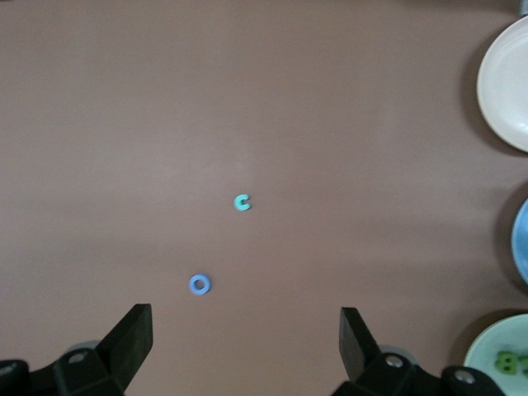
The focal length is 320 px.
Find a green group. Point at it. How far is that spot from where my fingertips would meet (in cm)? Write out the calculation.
Where the fingertips would meet: at (246, 322), depth: about 16.4 cm
Green group: at (508, 362), depth: about 46.1 cm
Forward = object depth - fingertip depth = 46.1 - 16.4 = 29.7 cm
Right of the fingertips: about 36.2 cm
Down from the fingertips: about 17.2 cm
Total distance = sqrt(forward^2 + right^2 + down^2) = sqrt(29.7^2 + 36.2^2 + 17.2^2) = 49.9 cm
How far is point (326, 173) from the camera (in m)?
0.492
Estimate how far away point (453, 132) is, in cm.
47.0
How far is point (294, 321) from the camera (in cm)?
50.3
